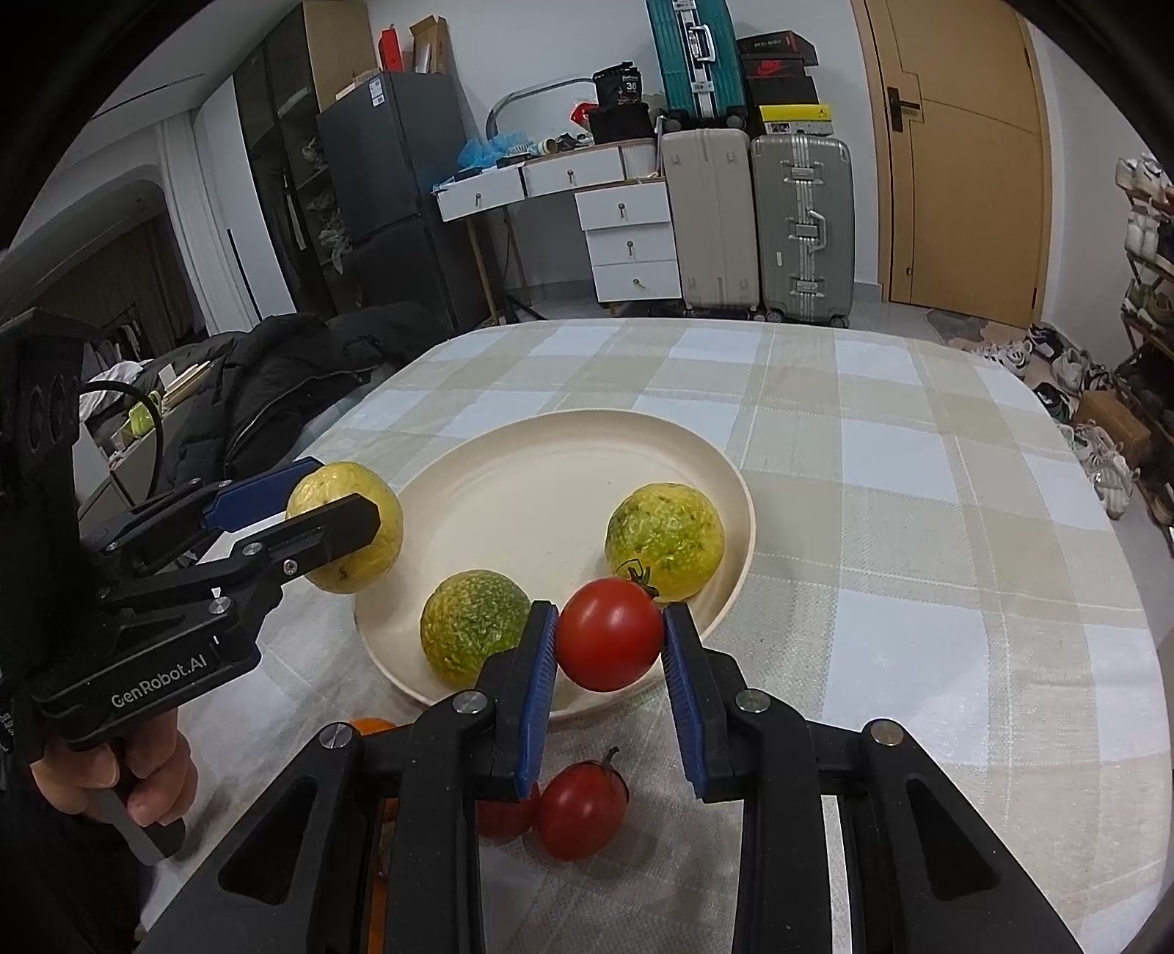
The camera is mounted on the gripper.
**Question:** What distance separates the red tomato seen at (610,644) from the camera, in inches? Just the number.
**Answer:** 4

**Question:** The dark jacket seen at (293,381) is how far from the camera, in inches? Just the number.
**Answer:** 21

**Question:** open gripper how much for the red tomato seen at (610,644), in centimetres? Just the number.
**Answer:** 3

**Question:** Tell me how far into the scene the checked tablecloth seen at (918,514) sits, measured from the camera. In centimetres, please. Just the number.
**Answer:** 18

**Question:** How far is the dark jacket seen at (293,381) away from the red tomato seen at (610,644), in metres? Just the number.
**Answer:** 0.67

